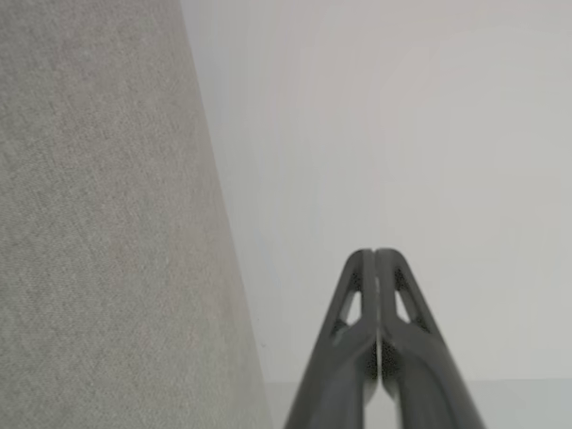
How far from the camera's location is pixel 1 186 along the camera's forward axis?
19.9 cm

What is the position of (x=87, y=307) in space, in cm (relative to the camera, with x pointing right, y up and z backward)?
(-9.4, -4.4, -24.6)

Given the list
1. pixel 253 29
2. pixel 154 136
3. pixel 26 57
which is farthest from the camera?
pixel 253 29

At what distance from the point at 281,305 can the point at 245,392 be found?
0.28 m

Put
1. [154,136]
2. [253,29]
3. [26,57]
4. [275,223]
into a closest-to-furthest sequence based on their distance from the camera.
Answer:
[26,57], [154,136], [253,29], [275,223]

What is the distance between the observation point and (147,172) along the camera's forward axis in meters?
0.30

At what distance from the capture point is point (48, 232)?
0.22 m

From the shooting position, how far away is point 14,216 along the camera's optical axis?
205mm

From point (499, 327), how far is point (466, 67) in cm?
43.8

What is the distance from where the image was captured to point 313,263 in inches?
28.72

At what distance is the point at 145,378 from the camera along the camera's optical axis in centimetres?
29.8

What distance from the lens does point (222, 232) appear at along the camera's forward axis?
0.46m

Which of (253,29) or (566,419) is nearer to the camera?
(253,29)

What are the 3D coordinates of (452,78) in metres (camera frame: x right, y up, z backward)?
(0.197, 0.163, -0.523)

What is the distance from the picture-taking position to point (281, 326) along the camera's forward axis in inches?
32.44

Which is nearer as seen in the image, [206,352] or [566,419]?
[206,352]

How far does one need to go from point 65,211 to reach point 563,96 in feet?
1.71

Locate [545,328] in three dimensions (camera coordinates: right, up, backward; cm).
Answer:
(41.3, -18.6, -69.3)

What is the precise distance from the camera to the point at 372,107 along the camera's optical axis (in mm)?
566

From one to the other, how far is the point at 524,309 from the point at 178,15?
2.074 feet

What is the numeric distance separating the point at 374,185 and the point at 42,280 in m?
0.47

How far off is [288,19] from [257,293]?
43.6 cm

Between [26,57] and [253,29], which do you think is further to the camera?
[253,29]
